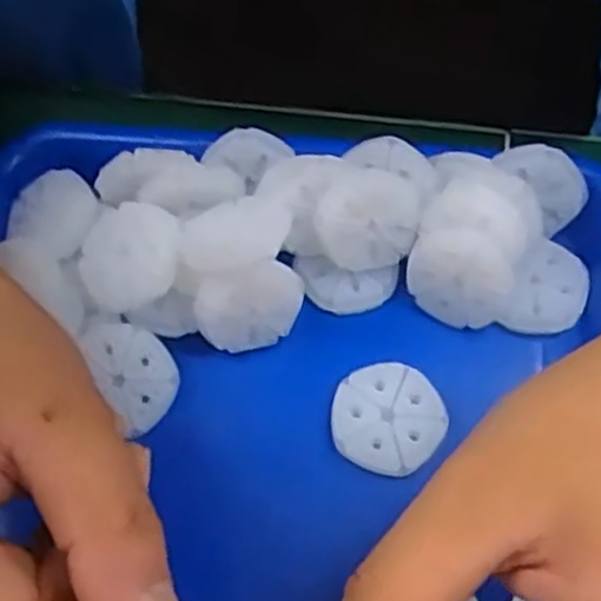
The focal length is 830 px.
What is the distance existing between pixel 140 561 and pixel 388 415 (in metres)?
0.125

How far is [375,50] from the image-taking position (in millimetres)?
412

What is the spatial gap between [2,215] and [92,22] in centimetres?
8.8

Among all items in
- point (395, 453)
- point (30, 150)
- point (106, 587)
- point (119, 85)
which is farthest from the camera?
point (119, 85)

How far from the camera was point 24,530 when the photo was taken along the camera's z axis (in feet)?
0.636

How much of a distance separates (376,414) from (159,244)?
0.094 metres

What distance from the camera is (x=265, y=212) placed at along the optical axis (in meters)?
0.286

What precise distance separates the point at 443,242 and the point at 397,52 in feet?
0.518

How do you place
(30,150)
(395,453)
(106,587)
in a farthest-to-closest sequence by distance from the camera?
(30,150) → (395,453) → (106,587)

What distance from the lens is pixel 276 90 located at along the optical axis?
41.3 cm

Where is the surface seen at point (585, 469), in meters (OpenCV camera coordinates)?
(0.060, 0.035, 0.172)

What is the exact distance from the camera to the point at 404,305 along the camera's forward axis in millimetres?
324

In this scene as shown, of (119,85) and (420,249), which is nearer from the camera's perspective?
(420,249)

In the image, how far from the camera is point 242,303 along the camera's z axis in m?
0.284

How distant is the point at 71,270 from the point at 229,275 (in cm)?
6.2

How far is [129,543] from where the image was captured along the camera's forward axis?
0.179 metres

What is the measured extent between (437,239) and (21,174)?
0.525ft

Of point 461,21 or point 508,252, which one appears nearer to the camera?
point 508,252

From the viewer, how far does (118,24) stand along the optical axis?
0.337 metres

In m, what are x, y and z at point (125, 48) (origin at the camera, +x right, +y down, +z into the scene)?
(-0.072, -0.104, 0.350)

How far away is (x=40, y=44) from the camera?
0.358m

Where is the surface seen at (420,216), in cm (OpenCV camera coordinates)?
(4.2, -2.9, 29.3)

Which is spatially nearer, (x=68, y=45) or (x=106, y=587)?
(x=106, y=587)
